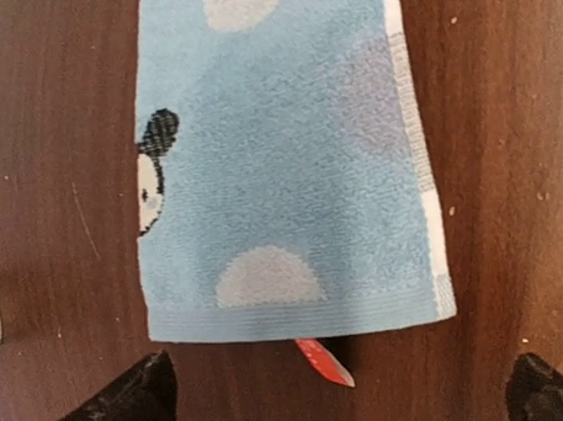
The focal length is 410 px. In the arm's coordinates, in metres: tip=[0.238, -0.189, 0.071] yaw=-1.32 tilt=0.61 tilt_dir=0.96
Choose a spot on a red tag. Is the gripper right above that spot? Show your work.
Red tag: pixel (322, 360)
Where the gripper would land: (406, 316)
Offset right in the picture ≈ -0.033 m
Offset up in the picture ≈ -0.023 m
Picture right, in the arm's axes = (cos(yaw), sin(yaw)) = (cos(-1.32), sin(-1.32)) = (0.248, -0.969)
Picture up, in the arm's axes = (-sin(yaw), cos(yaw)) = (0.969, 0.248)
Move = offset right × picture right + offset up × picture up = -0.033 × (0.248, -0.969) + (-0.023) × (0.969, 0.248) = (-0.030, 0.026) m
Goal = tip + move = (0.238, -0.189) + (-0.030, 0.026) = (0.208, -0.163) m
Distance to move = √((-0.030)² + 0.026²) = 0.040 m
Lined up (within 0.02 m)? 0.040 ≥ 0.02, so no
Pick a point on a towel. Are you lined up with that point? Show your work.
Towel: pixel (290, 200)
Where the gripper would land: (406, 316)
Offset right in the picture ≈ -0.046 m
Offset up in the picture ≈ 0.043 m
Picture right, in the arm's axes = (cos(yaw), sin(yaw)) = (cos(-1.32), sin(-1.32)) = (0.248, -0.969)
Picture up, in the arm's axes = (-sin(yaw), cos(yaw)) = (0.969, 0.248)
Move = offset right × picture right + offset up × picture up = -0.046 × (0.248, -0.969) + 0.043 × (0.969, 0.248) = (0.030, 0.055) m
Goal = tip + move = (0.238, -0.189) + (0.030, 0.055) = (0.268, -0.134) m
Distance to move = √(0.030² + 0.055²) = 0.063 m
Lined up (within 0.02 m)? 0.063 ≥ 0.02, so no
